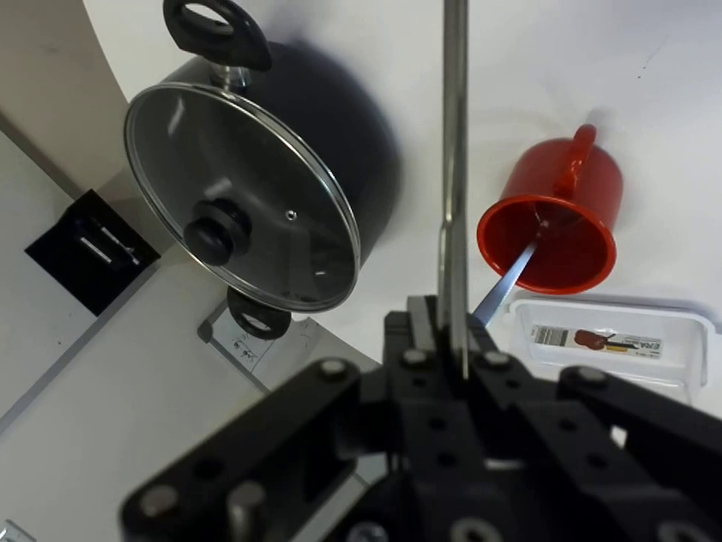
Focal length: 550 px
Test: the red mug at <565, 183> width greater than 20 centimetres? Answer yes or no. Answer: no
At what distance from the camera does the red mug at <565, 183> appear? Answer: 35.6 centimetres, roughly.
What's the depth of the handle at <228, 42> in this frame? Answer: It's about 36.0 centimetres away.
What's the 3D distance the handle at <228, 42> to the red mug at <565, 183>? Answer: About 23.7 centimetres apart.
